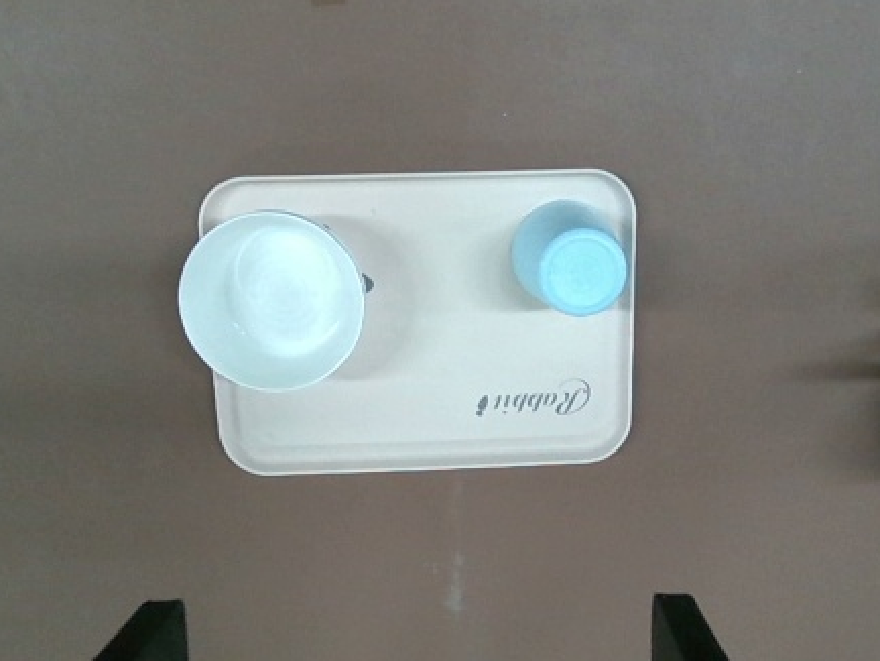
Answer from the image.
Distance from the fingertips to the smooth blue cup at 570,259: 13.0 inches.
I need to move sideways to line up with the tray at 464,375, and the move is 0.1 inches right.
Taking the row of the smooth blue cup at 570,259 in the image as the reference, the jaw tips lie below it.
